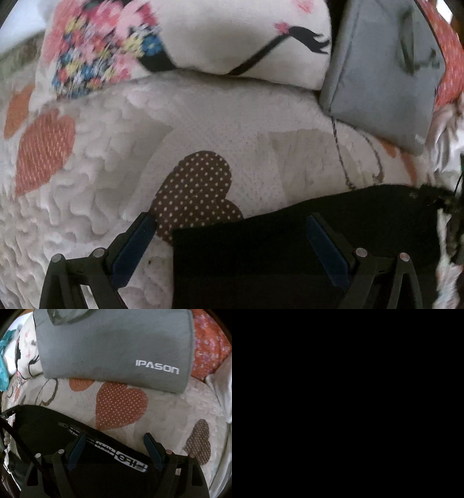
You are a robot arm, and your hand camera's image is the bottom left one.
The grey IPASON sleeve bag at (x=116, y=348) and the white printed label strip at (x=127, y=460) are 16.2 cm apart.
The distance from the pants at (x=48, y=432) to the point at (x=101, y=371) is 15.4 cm.
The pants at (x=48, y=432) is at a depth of 13.1 cm.
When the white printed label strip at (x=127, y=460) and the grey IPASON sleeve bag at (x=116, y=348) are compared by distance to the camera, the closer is the white printed label strip.
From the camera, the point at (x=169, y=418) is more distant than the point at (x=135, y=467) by 2.8 cm.
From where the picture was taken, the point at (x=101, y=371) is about 15.1 cm away.
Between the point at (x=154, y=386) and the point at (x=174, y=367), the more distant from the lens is the point at (x=154, y=386).
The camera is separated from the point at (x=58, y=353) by 14.7 cm.
